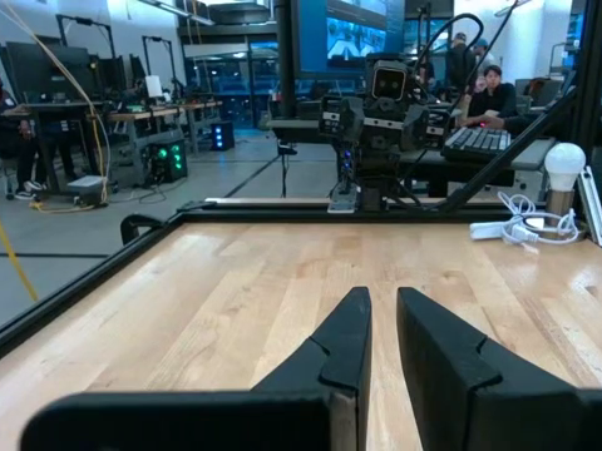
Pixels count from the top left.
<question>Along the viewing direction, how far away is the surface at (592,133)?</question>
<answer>63.7 centimetres</answer>
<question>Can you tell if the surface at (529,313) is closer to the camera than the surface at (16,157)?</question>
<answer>Yes</answer>
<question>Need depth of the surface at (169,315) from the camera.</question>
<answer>48.3 centimetres</answer>
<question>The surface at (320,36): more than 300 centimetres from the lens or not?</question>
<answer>No</answer>
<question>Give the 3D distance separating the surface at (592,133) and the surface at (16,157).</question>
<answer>460.4 centimetres</answer>
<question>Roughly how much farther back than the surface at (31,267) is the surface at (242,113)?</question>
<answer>292.5 centimetres</answer>
